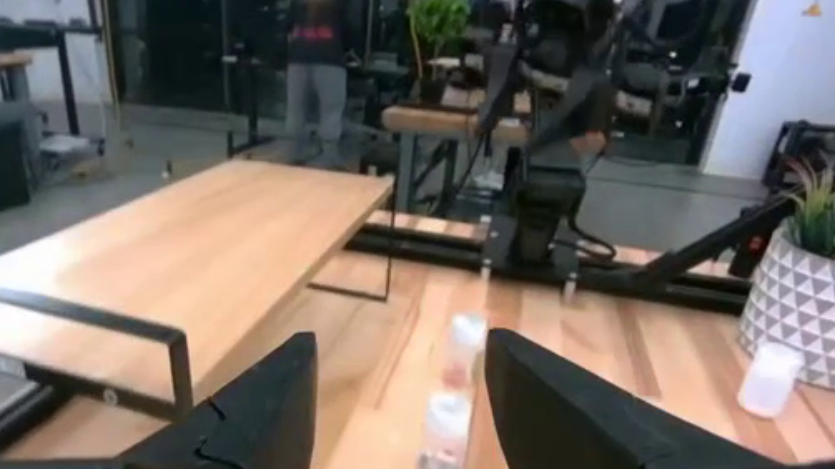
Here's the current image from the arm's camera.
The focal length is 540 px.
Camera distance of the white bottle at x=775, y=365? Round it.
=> Approx. 18 inches.
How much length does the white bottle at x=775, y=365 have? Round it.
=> Approx. 3 inches.
